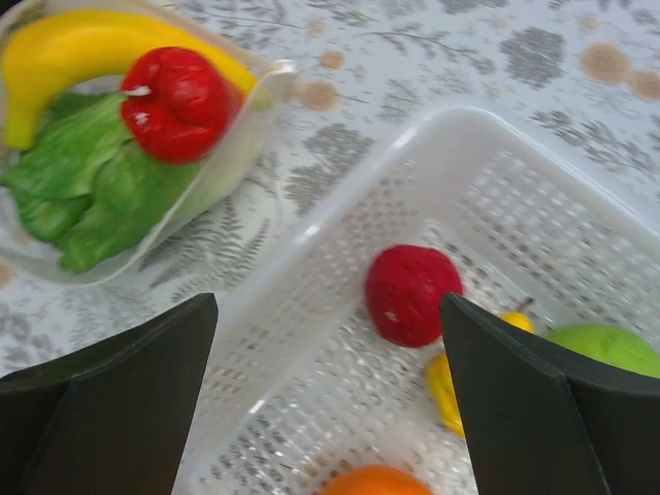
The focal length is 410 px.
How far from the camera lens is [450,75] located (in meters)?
0.353

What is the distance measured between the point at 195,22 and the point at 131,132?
0.198 meters

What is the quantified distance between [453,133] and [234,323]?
0.166 metres

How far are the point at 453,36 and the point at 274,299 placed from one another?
0.971 ft

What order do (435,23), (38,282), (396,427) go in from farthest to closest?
(435,23) → (38,282) → (396,427)

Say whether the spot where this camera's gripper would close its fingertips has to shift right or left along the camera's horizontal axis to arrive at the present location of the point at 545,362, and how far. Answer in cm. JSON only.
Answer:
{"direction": "right", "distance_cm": 4.6}

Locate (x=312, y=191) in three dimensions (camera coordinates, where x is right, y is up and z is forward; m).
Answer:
(-0.014, 0.050, 0.334)

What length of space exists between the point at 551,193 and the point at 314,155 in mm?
185

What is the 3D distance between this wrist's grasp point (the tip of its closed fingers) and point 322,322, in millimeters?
157

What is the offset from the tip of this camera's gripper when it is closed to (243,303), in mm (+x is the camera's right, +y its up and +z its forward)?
(-42, -7, 53)

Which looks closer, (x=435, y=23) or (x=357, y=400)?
(x=357, y=400)

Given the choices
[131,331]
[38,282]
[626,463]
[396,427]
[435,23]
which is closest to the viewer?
[626,463]

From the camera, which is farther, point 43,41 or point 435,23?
point 435,23

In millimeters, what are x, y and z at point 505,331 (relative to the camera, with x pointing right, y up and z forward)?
(45, -20, 103)

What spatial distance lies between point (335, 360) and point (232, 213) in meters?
0.144

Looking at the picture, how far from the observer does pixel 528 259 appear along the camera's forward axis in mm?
289

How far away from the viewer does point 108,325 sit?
1.040 ft

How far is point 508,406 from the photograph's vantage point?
9.1cm

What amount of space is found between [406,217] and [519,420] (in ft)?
0.706

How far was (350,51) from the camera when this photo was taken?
0.364 meters

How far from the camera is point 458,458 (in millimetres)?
280

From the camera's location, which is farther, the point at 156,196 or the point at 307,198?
the point at 307,198

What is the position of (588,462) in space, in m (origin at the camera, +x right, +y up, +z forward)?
(0.041, -0.033, 0.063)

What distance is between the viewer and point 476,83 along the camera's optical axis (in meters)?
0.350

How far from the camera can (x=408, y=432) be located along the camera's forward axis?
0.937ft

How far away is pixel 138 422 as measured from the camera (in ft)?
0.294

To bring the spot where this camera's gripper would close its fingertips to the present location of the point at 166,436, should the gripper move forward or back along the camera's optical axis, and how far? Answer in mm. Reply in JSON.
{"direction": "back", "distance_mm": 44}
